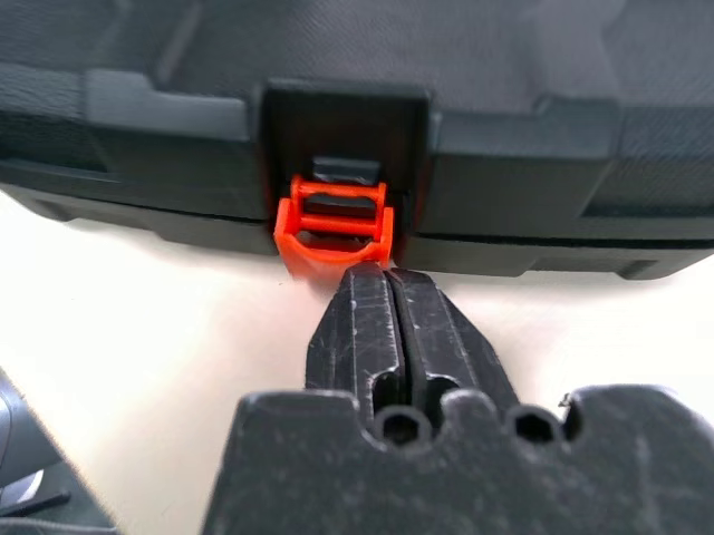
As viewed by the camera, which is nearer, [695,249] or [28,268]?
[695,249]

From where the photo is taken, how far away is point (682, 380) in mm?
114

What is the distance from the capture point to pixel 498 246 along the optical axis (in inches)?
4.34

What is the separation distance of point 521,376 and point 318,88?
3.37 inches

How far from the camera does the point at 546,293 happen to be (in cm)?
12.4

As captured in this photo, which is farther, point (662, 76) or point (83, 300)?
point (83, 300)

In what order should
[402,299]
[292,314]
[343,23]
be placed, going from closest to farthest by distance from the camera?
[402,299] → [343,23] → [292,314]

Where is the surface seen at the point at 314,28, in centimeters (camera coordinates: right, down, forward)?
(-0.8, -5.3, 10.0)

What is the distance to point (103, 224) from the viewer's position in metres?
0.139

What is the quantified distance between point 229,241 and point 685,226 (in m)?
0.114

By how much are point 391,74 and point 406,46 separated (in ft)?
0.035

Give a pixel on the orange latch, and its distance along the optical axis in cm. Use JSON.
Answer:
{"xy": [334, 222], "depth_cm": 10.2}

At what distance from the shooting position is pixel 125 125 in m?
0.090

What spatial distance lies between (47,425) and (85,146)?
70mm

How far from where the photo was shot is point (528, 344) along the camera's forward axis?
0.117 metres

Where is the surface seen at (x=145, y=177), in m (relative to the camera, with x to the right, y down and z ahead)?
(-0.048, -0.020, 0.103)

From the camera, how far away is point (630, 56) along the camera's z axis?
92 mm

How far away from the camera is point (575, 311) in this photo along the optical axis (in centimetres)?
12.2
